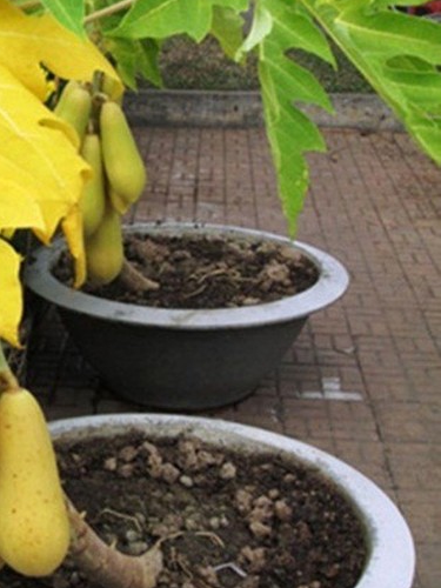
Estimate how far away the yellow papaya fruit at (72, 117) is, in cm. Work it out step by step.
Edges: (85, 83), (70, 136)
Real span ≈ 13.0 cm
Apparent span = √((85 − 70)² + (136 − 83)²) = 55 px
Focal length ≈ 1220 px
Depth = focal length × real span ÷ apparent span = 1220 × 13.0 ÷ 55 = 288.4 cm
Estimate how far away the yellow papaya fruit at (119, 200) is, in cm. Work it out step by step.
Edges: (108, 189), (129, 209)
Real span ≈ 6.6 cm
Apparent span = √((129 − 108)² + (209 − 189)²) = 29 px
Depth = focal length × real span ÷ apparent span = 1220 × 6.6 ÷ 29 = 277.7 cm
